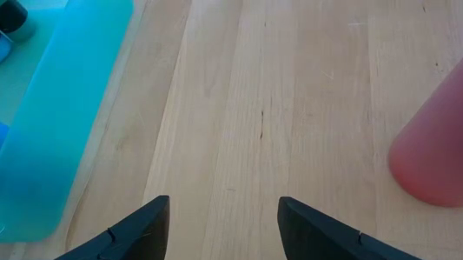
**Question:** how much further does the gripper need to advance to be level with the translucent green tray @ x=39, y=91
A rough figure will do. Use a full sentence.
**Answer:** Ignoring sideways offset, the translucent green tray is ahead of the fingertips along the approach axis by 3 inches.

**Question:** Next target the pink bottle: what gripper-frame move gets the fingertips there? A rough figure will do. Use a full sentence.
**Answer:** In gripper coordinates, the offset from the fingertips to the pink bottle is 4 inches right, 1 inch up and 1 inch forward.

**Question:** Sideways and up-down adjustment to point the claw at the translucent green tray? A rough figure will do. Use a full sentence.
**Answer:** The sideways and vertical offset from the gripper's axis to the translucent green tray is 4 inches left and 1 inch up.

